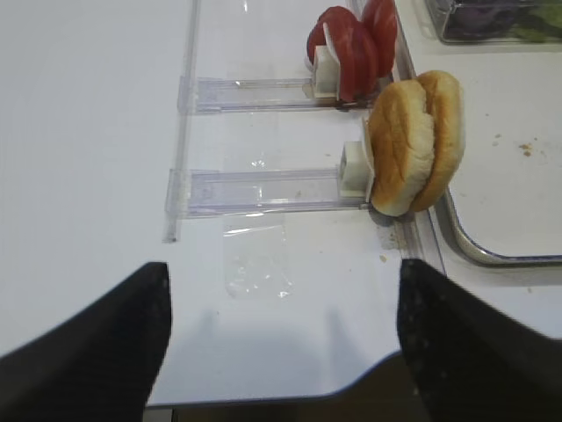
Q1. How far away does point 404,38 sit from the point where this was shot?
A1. Approximately 404 mm.

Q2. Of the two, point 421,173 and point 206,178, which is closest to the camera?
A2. Point 421,173.

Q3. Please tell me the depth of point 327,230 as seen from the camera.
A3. Approximately 307 mm.

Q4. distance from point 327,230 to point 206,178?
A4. Approximately 100 mm.

